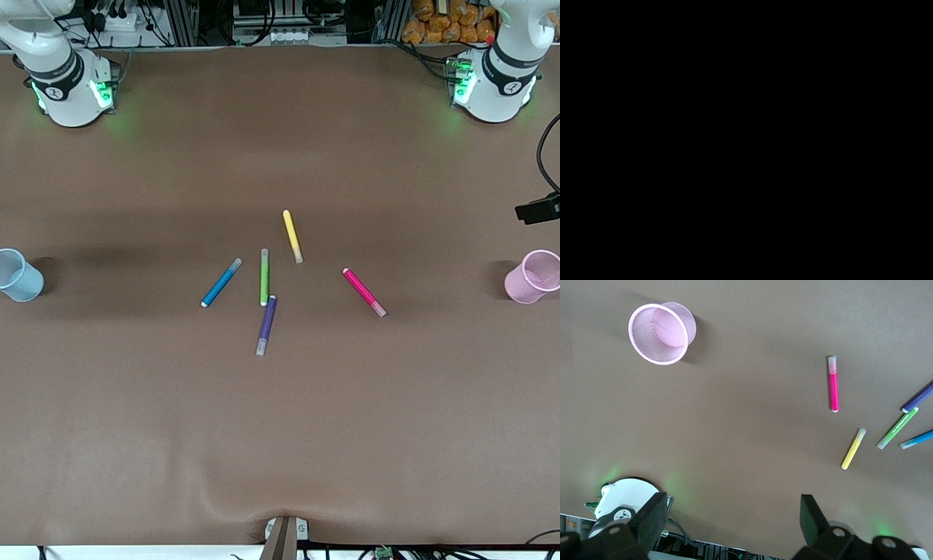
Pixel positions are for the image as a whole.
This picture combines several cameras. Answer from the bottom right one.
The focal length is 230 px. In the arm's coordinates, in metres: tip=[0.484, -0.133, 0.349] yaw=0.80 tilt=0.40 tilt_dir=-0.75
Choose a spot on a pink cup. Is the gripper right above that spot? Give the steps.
Pink cup: pixel (660, 334)
Where the gripper would land: (740, 372)
Gap right in the picture ≈ -0.151 m
Gap up in the picture ≈ 0.081 m
Picture right, in the arm's axes = (cos(yaw), sin(yaw)) = (cos(0.80), sin(0.80)) = (0.697, 0.717)
Picture up, in the arm's axes = (-sin(yaw), cos(yaw)) = (-0.717, 0.697)
Move = gap right * picture right + gap up * picture up = -0.151 * (0.697, 0.717) + 0.081 * (-0.717, 0.697) = (-0.163, -0.052) m
Goal = tip + move = (0.484, -0.133) + (-0.163, -0.052) = (0.321, -0.185) m
Distance to move = sqrt((-0.163)^2 + (-0.052)^2) = 0.171 m
Lined up (within 0.02 m)? 0.171 >= 0.02, so no
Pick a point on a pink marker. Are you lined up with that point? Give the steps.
Pink marker: pixel (832, 384)
Where the gripper would land: (740, 372)
Gap right in the picture ≈ 0.199 m
Gap up in the picture ≈ -0.031 m
Picture right, in the arm's axes = (cos(yaw), sin(yaw)) = (cos(0.80), sin(0.80)) = (0.697, 0.717)
Picture up, in the arm's axes = (-sin(yaw), cos(yaw)) = (-0.717, 0.697)
Move = gap right * picture right + gap up * picture up = 0.199 * (0.697, 0.717) + (-0.031) * (-0.717, 0.697) = (0.161, 0.121) m
Goal = tip + move = (0.484, -0.133) + (0.161, 0.121) = (0.645, -0.012) m
Distance to move = sqrt(0.161^2 + 0.121^2) = 0.201 m
Lined up (within 0.02 m)? 0.201 >= 0.02, so no
